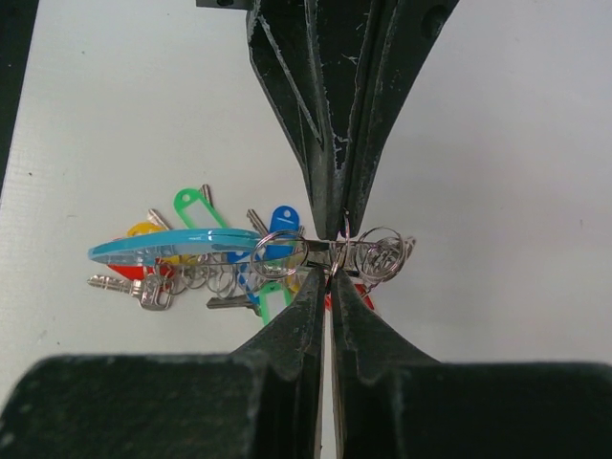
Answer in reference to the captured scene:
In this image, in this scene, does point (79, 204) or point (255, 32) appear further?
point (79, 204)

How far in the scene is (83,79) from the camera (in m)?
0.300

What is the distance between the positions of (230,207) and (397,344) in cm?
24.9

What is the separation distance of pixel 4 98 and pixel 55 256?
0.115 meters

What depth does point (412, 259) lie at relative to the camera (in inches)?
14.12

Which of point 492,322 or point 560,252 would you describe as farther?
point 560,252

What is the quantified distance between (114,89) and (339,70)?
0.246 m

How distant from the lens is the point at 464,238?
1.252 ft

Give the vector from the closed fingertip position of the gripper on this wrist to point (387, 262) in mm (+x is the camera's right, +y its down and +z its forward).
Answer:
(28, -3, 31)

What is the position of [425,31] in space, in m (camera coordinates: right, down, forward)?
(0.034, -0.056, 0.114)

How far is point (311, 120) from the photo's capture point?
0.139 meters

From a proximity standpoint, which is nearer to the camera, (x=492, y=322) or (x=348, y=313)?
(x=348, y=313)

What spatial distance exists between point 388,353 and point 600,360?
1.504 feet

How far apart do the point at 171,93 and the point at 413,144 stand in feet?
0.703

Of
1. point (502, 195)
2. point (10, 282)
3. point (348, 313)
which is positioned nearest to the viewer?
point (348, 313)

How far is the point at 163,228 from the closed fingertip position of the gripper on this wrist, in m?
0.185

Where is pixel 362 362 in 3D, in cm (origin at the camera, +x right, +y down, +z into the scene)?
(1.0, 2.3, 6.9)

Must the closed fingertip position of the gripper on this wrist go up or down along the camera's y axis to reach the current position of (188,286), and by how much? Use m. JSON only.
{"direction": "down", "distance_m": 0.023}

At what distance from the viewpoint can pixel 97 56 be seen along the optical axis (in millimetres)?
305

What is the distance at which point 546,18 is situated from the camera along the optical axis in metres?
0.482

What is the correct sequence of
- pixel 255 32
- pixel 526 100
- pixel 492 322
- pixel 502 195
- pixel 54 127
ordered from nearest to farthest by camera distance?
pixel 255 32, pixel 54 127, pixel 492 322, pixel 502 195, pixel 526 100

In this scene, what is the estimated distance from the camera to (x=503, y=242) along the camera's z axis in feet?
1.300

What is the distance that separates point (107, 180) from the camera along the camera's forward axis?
0.960 ft

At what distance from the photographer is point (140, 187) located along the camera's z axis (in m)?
0.298

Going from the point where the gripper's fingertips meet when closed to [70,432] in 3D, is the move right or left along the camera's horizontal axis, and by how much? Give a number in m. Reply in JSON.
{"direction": "left", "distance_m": 0.025}

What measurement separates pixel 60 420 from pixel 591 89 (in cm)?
61.7

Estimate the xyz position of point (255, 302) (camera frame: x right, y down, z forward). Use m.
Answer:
(-0.036, 0.054, 0.307)
